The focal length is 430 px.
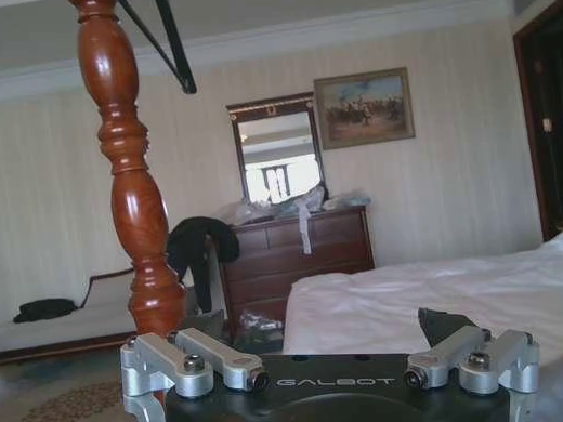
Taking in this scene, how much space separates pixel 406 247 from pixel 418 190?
1.654 ft

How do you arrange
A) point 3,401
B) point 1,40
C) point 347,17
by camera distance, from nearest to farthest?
point 3,401 < point 1,40 < point 347,17

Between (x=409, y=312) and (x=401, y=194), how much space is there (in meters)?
2.752

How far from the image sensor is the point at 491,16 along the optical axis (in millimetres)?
3666

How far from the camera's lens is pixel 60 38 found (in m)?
3.331

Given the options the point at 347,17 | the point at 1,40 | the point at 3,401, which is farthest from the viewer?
the point at 347,17

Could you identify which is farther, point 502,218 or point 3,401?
point 502,218

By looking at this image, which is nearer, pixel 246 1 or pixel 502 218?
pixel 246 1

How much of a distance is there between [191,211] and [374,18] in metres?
2.318

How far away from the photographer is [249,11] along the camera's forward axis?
11.018ft

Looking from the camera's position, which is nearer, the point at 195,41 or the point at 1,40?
the point at 1,40

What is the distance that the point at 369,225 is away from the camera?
370.7cm

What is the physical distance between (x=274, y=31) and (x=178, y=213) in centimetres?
179.1

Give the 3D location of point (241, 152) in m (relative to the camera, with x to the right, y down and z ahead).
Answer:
(-0.334, -0.504, 3.689)

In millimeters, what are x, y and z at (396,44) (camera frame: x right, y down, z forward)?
(1009, -1450, 3702)

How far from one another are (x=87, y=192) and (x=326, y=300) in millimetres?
3110

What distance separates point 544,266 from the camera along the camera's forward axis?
4.439ft

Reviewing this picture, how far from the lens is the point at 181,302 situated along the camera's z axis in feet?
2.220

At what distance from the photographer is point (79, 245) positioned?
3.803 meters

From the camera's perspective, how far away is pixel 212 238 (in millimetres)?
3140

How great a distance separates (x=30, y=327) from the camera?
3.210 meters

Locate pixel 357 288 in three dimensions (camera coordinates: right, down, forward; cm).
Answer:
(27.0, 27.3, 149.0)

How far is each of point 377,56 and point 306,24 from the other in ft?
2.208
